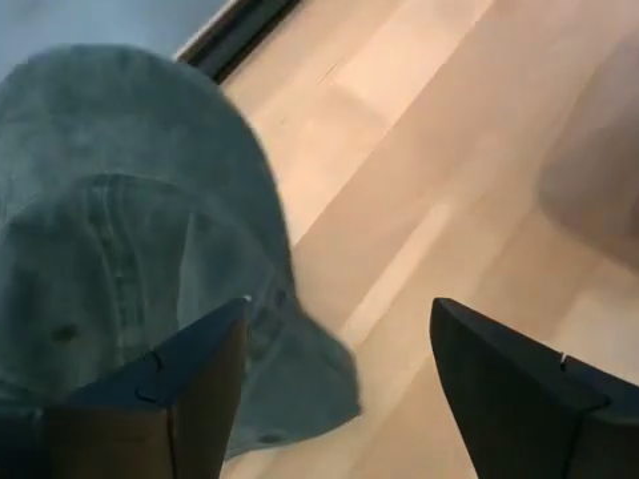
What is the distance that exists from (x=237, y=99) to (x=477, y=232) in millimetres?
171

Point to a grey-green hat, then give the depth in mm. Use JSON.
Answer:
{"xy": [111, 228], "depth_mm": 182}

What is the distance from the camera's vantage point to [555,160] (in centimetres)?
29.2

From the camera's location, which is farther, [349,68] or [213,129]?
[349,68]

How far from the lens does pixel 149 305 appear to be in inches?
7.74

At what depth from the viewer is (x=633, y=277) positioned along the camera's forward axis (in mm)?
277

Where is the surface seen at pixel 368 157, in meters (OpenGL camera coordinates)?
(0.030, 0.051, -0.274)

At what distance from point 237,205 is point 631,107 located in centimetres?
28.2

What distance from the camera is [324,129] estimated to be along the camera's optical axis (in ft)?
0.901

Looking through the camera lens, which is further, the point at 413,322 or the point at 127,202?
the point at 413,322

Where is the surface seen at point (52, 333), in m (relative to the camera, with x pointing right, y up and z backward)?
(-0.115, -0.041, -0.176)

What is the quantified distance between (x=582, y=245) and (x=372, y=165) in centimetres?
13.9

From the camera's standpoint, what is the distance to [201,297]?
0.594ft

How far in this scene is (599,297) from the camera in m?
0.270

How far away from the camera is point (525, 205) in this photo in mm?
280

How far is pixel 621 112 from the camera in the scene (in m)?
0.309

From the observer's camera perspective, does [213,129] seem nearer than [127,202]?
No

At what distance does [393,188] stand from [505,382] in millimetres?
207
